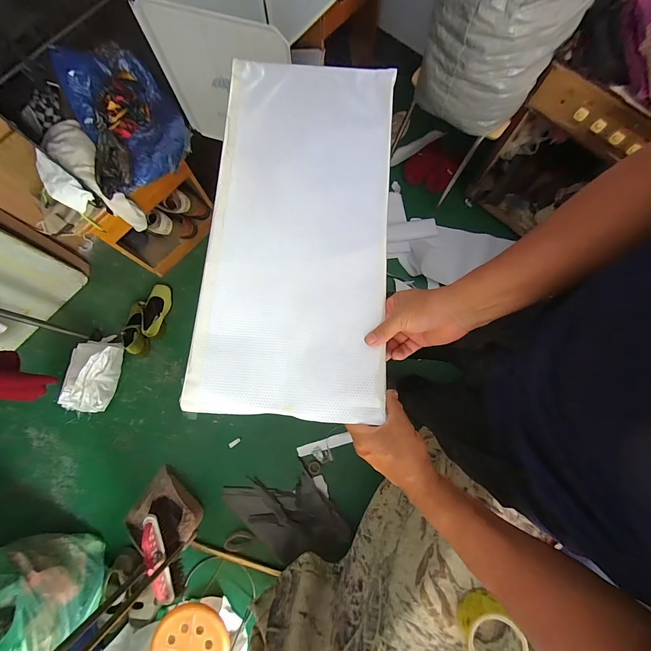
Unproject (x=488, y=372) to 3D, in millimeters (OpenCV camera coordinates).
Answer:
(231, 66, 430)

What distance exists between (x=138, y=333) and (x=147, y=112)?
834 mm

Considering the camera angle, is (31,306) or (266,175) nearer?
(266,175)

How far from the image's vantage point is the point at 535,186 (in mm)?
1346

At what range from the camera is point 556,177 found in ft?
4.285

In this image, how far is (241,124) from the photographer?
50.9 cm

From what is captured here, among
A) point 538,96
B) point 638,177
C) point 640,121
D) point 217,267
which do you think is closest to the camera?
point 638,177

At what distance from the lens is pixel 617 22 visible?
854 mm

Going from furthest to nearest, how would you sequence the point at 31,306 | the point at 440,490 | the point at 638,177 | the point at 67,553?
the point at 31,306 > the point at 67,553 > the point at 440,490 > the point at 638,177

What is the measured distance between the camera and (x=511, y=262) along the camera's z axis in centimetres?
32.9

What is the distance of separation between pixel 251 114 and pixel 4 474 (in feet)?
5.893

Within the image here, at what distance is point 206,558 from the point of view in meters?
1.187

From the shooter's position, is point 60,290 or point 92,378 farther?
point 60,290

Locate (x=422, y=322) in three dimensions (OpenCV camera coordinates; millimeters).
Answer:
(121, -3, 379)

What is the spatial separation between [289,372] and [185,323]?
1163 mm

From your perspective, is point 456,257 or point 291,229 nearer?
point 291,229

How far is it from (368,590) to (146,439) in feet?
3.549

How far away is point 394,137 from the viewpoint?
1.492 m

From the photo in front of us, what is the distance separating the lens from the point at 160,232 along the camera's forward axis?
1.244 metres

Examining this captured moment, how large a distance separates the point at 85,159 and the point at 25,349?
0.934 m

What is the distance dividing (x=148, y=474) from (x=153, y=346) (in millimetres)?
546

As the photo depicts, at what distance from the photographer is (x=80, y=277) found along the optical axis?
1.407 meters

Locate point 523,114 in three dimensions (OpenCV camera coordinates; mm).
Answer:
(687, -733, 1058)
